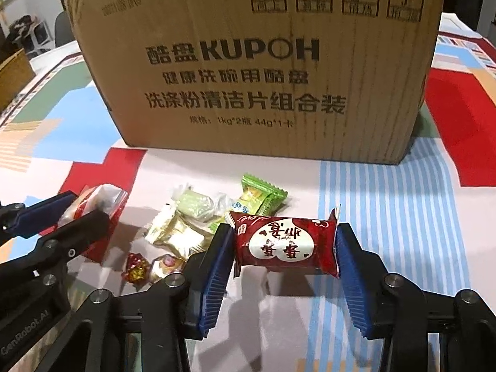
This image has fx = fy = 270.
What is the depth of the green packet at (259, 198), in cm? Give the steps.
True size ≈ 2.4 cm
Opposite edges: (242, 193), (280, 205)
Size in the image = √((280 − 242)² + (205 − 193)²) = 40 px
Depth = focal length × true size / size in the image = 270 × 2.4 / 40 = 16.2 cm
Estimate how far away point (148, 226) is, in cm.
16.2
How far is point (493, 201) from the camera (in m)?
0.152
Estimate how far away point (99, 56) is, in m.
0.139
